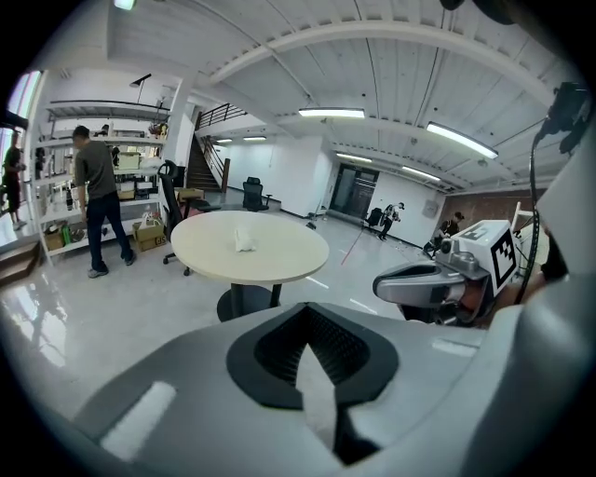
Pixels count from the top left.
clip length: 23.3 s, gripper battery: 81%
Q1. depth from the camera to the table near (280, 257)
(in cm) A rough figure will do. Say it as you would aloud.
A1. Sixty-seven centimetres.

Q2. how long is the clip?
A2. 23.3 s

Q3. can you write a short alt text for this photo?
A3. a fisheye view from a gripper in a bright workshop, with a pale table in the middle and a person standing at shelves on the left.

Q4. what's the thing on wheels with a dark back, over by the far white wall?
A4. it's a black office chair.

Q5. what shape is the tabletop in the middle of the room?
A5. round

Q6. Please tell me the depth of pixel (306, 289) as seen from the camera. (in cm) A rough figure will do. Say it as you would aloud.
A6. One hundred sixty-two centimetres.

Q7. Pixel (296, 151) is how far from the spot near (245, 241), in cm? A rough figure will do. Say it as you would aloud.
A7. Four hundred ninety-six centimetres.

